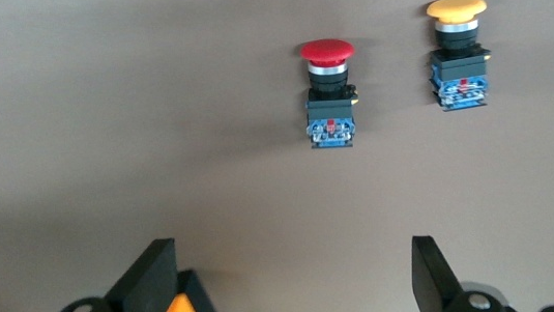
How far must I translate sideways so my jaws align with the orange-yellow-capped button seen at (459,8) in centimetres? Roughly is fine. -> Right: 10 cm.
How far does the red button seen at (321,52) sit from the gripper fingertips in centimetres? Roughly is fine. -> About 15 cm.
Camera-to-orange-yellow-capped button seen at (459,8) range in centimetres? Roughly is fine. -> About 27 cm.
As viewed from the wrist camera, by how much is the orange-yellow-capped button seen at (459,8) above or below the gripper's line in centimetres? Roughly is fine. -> Up: 11 cm.
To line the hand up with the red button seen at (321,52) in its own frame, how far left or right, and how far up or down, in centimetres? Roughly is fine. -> Right: 1 cm / up: 8 cm.
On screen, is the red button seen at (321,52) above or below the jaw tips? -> Above.
